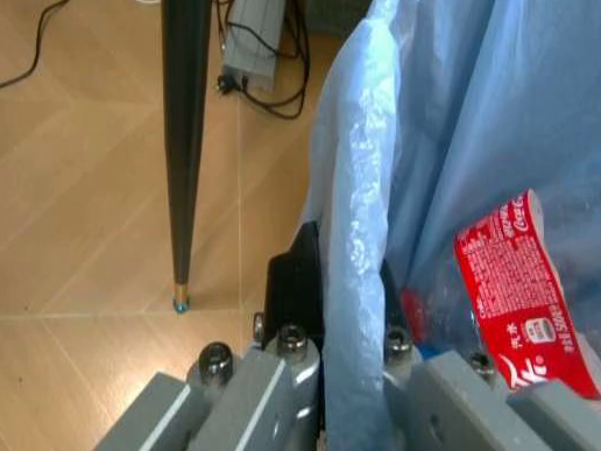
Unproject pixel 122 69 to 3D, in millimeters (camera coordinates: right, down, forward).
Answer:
(-445, -294, 949)

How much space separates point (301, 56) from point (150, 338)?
680 millimetres

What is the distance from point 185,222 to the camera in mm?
565

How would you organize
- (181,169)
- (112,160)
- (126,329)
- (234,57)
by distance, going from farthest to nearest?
(234,57) > (112,160) > (126,329) > (181,169)

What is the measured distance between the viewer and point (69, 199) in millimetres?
811

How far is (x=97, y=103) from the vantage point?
0.903 metres

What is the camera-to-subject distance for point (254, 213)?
878 mm

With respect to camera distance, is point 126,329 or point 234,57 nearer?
point 126,329

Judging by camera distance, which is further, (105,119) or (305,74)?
(305,74)

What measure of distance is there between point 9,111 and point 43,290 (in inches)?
13.90

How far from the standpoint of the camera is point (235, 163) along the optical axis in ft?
2.998

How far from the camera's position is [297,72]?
3.417 ft

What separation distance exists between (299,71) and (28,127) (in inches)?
26.20

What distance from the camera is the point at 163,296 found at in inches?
30.58

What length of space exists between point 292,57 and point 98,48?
50.2 cm

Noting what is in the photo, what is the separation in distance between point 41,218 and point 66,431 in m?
0.341

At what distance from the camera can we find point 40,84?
89.4 cm

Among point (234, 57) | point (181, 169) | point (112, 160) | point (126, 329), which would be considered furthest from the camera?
point (234, 57)

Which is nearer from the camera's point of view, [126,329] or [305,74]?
[126,329]

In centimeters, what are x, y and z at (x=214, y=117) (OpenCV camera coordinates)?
(-21.2, -20.2, 94.6)

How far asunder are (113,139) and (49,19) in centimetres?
33.0

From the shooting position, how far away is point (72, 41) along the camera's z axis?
37.46 inches

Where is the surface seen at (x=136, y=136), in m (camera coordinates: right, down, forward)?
(-0.386, -0.157, 0.891)
